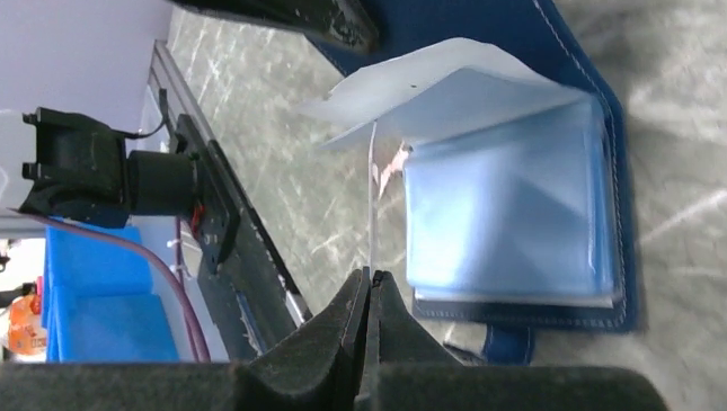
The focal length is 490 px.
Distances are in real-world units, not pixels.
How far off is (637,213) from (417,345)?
0.351 ft

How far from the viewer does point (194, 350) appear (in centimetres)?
49.9

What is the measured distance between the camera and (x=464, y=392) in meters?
0.031

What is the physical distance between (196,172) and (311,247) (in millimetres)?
204

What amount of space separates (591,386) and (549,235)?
0.136 m

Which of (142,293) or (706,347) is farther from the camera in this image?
(142,293)

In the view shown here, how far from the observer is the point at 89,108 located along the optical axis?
70.5 cm

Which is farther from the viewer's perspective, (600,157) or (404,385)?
(600,157)

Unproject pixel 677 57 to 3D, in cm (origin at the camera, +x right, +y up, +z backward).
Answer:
(9.7, 4.6, -14.6)

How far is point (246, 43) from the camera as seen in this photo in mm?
432

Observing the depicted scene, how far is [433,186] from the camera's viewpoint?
0.666 ft

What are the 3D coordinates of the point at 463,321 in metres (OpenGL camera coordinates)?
(0.045, -0.052, -0.214)

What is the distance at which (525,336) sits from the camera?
0.596 feet

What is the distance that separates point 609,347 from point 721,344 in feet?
0.113

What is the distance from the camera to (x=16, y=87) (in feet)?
2.118

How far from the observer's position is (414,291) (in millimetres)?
214

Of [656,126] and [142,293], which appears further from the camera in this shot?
[142,293]

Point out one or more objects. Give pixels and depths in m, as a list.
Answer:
- thin white plastic credit card (372, 194): 0.270 m
